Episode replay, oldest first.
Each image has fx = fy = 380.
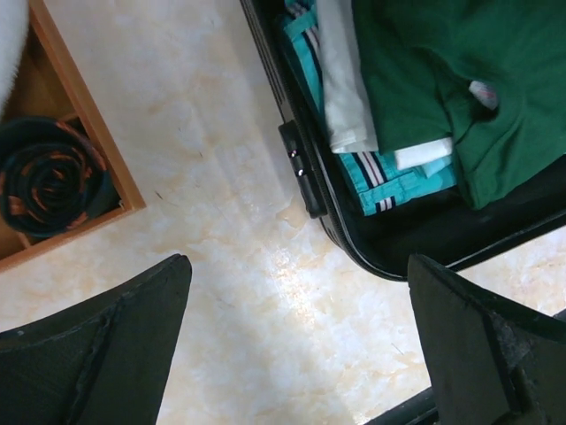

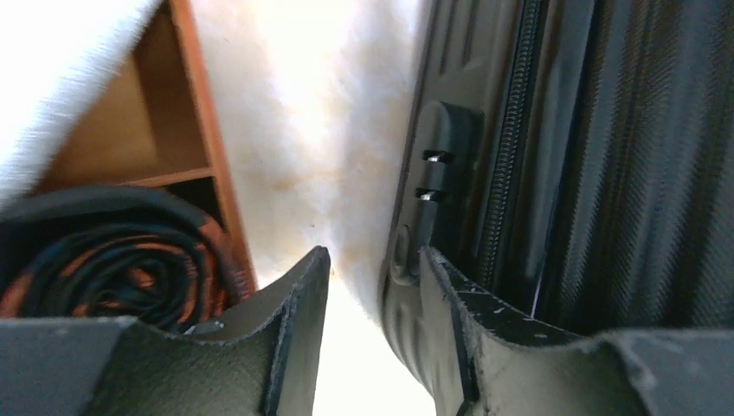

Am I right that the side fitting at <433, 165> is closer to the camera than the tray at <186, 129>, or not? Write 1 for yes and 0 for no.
1
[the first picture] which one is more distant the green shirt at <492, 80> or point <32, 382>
the green shirt at <492, 80>
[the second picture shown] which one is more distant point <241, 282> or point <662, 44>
point <241, 282>
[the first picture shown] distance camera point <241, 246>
38.4 cm
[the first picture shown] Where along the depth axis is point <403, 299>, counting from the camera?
41.0 cm
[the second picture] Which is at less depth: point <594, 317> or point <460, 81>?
point <594, 317>
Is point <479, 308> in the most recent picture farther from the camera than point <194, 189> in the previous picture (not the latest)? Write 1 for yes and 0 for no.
0
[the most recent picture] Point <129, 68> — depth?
17.6 cm
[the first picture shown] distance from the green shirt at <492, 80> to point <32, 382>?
30.9 cm
